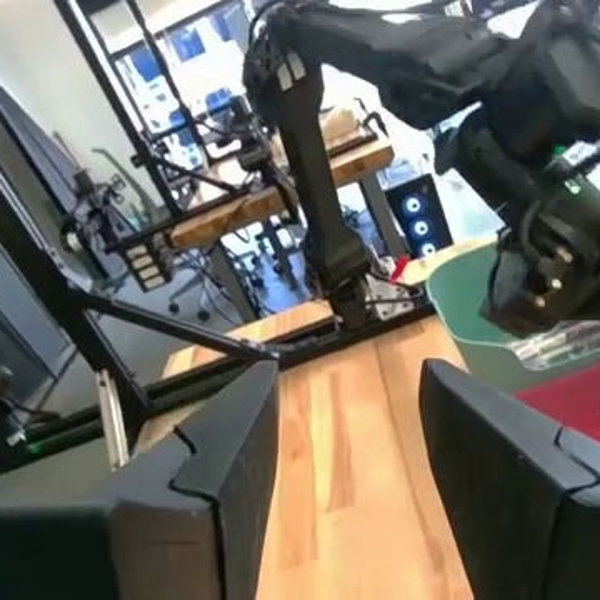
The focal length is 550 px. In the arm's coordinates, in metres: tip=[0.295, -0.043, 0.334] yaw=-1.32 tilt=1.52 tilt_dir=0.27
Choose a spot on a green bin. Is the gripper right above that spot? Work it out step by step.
Green bin: at (499, 369)
Spot straight below the gripper: below the picture
Gap right in the picture ≈ 0.064 m
Gap up in the picture ≈ 0.328 m
Picture right, in the arm's axes = (cos(yaw), sin(yaw)) = (cos(-1.32), sin(-1.32)) = (0.248, -0.969)
Picture up, in the arm's axes = (-sin(yaw), cos(yaw)) = (0.969, 0.248)
Move = gap right × picture right + gap up × picture up = 0.064 × (0.248, -0.969) + 0.328 × (0.969, 0.248) = (0.334, 0.019) m
New position = tip + move = (0.295, -0.043) + (0.334, 0.019) = (0.629, -0.024) m
Distance to move = √(0.334² + 0.019²) = 0.335 m
Lined up (within 0.02 m)? 0.335 ≥ 0.02, so no
